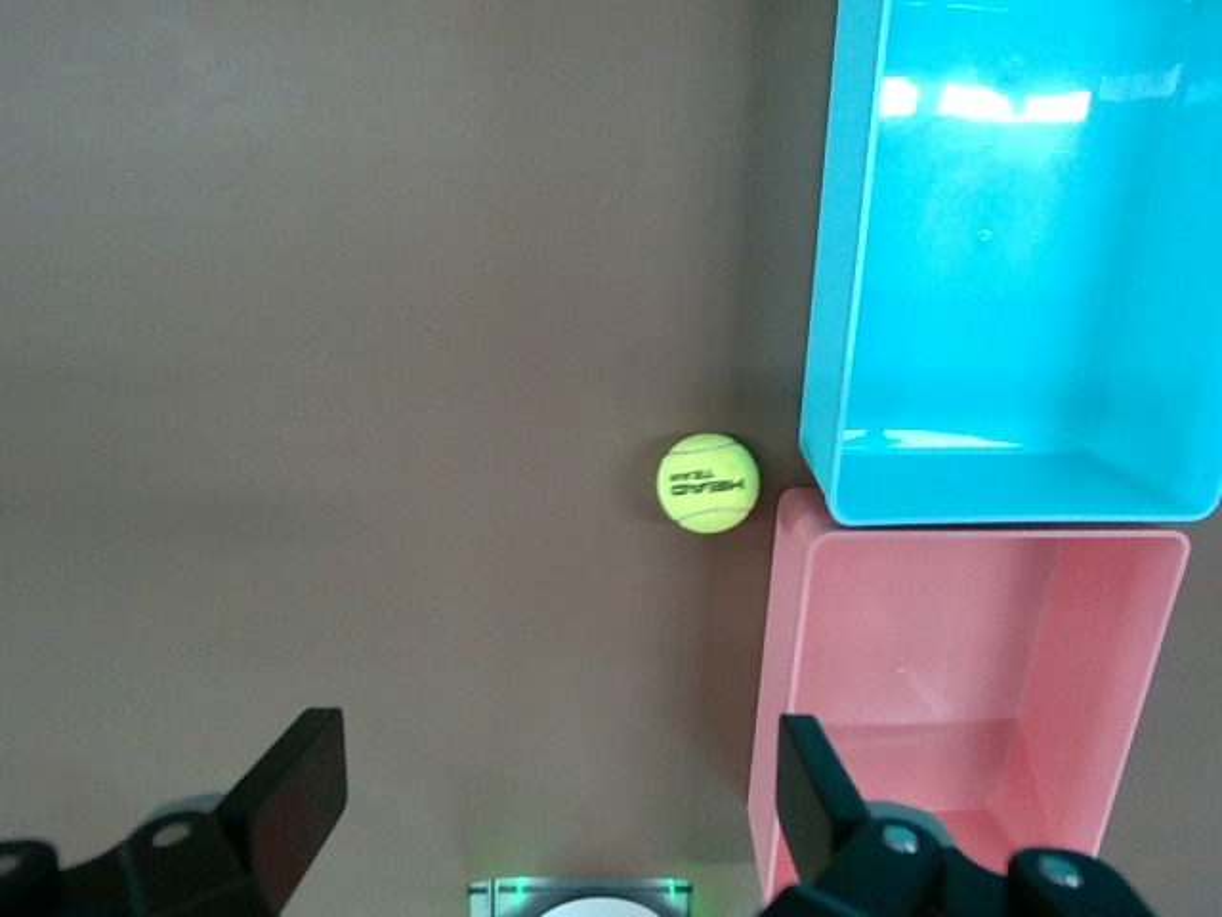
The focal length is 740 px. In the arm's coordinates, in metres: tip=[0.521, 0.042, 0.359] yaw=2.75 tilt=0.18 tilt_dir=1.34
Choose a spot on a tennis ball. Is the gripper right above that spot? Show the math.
Tennis ball: pixel (707, 472)
Where the gripper would land: (578, 397)
Error right in the picture: about 0.085 m
Error up in the picture: about -0.047 m
Picture right, in the arm's axes = (cos(yaw), sin(yaw)) = (cos(2.75), sin(2.75)) = (-0.924, 0.382)
Picture up, in the arm's axes = (-sin(yaw), cos(yaw)) = (-0.382, -0.924)
Move = error right * picture right + error up * picture up = 0.085 * (-0.924, 0.382) + (-0.047) * (-0.382, -0.924) = (-0.061, 0.076) m
New position = tip + move = (0.521, 0.042) + (-0.061, 0.076) = (0.460, 0.118) m
Distance to move = sqrt((-0.061)^2 + 0.076^2) = 0.097 m
Lined up (within 0.02 m)? 0.097 >= 0.02, so no
